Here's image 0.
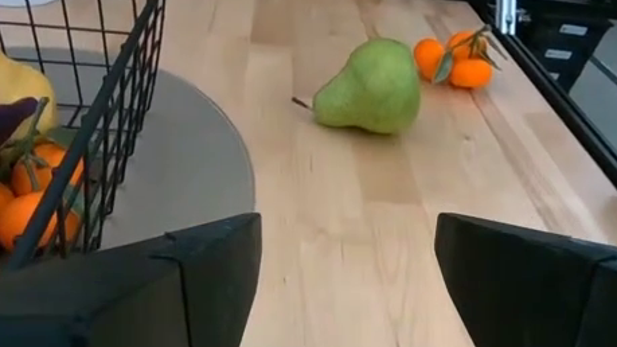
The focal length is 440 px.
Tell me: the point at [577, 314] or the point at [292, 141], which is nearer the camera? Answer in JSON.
{"result": "point at [577, 314]"}
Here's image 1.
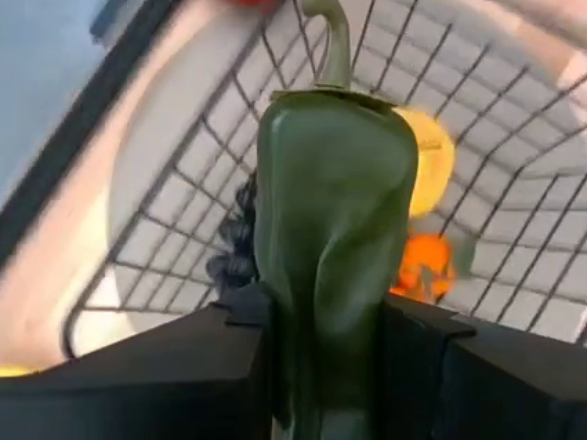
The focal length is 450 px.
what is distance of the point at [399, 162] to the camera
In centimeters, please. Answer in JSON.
{"result_cm": 8.6}
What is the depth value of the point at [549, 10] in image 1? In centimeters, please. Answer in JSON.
{"result_cm": 33.4}
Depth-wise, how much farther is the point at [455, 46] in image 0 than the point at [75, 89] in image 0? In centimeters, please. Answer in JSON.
{"result_cm": 6.6}
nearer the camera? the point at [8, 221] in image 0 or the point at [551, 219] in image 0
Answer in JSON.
{"result": "point at [8, 221] in image 0"}
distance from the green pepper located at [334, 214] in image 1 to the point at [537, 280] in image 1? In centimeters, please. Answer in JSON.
{"result_cm": 27.4}
